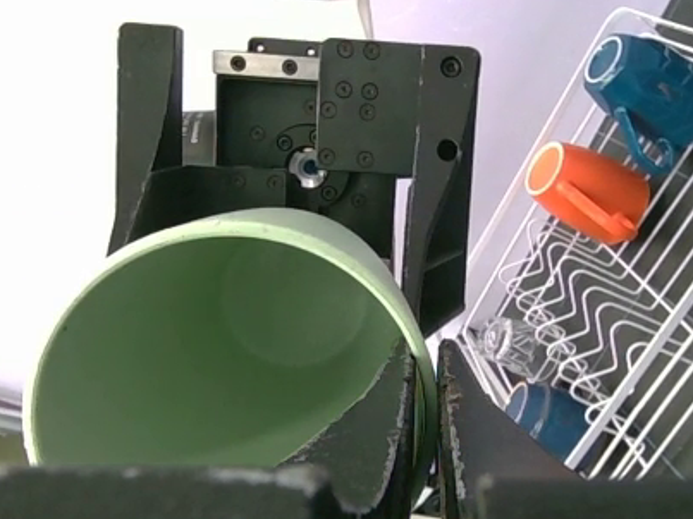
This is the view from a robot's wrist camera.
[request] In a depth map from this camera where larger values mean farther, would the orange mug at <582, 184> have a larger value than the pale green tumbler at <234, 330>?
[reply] yes
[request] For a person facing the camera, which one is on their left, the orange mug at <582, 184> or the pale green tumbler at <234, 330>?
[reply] the orange mug
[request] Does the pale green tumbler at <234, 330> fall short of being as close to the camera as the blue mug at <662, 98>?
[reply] no
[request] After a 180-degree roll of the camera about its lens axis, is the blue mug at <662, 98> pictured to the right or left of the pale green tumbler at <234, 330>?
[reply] left
